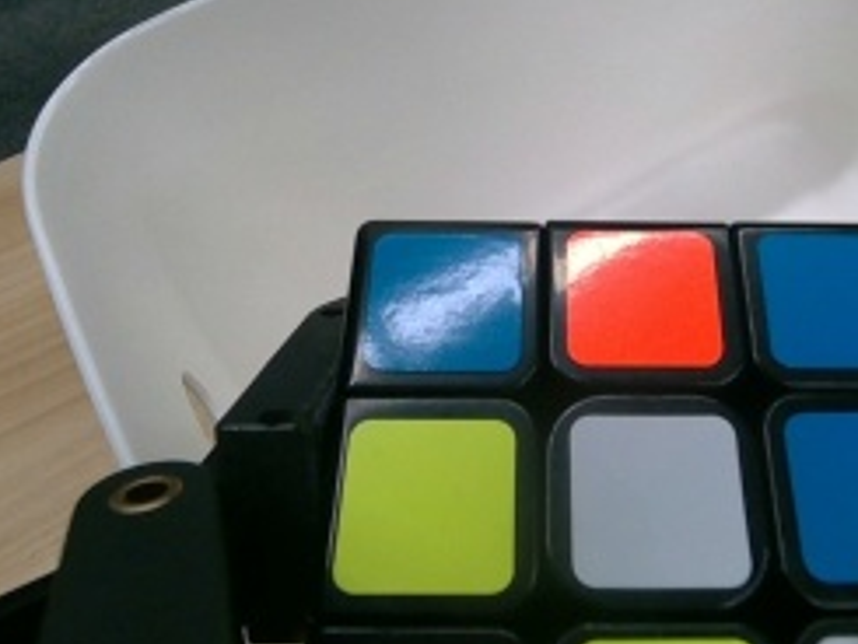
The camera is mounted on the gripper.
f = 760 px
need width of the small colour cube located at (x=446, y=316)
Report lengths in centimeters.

1.9 cm or so.

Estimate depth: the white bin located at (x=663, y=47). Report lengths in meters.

Its depth is about 0.257 m.

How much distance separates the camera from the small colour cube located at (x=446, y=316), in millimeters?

Depth: 80 mm.

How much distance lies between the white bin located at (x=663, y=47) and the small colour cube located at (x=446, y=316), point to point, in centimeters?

approx 20.4 cm

